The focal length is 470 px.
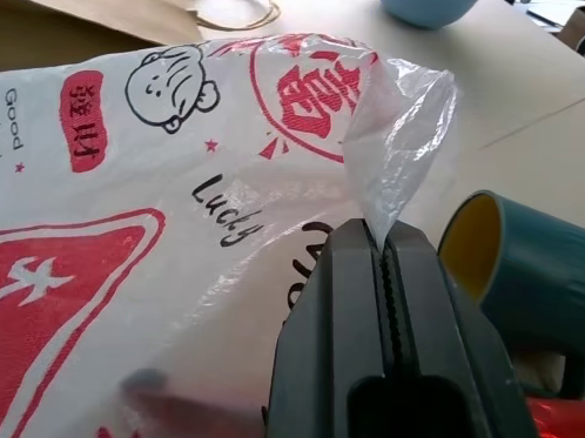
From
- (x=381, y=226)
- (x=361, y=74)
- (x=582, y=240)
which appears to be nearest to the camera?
(x=381, y=226)

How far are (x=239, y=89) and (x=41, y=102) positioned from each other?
7.3cm

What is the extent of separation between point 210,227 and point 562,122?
438mm

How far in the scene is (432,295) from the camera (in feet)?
0.227

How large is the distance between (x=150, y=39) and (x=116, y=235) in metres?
0.201

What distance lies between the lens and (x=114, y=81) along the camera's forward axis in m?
0.162

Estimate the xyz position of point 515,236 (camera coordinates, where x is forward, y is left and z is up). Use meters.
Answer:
(0.219, -0.109, -0.009)

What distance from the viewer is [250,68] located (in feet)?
0.491

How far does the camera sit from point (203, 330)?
0.331ft

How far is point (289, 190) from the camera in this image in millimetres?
127

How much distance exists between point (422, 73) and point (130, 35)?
0.226 meters

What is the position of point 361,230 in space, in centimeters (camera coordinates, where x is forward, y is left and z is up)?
(8.9, -1.3, -0.2)

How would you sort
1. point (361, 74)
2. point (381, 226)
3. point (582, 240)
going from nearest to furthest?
point (381, 226)
point (361, 74)
point (582, 240)

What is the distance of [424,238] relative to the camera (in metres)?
0.083

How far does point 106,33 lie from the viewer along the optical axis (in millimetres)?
285

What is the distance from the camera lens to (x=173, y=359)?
0.098 metres

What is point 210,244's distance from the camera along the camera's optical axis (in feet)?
0.400

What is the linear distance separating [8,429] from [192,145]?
0.083 m

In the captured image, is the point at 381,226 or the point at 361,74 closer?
the point at 381,226

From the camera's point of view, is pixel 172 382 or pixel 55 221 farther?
pixel 55 221

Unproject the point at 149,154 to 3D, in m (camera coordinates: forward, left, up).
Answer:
(0.146, 0.044, 0.020)

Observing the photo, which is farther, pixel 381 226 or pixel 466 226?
pixel 466 226

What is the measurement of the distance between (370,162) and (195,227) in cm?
5.4
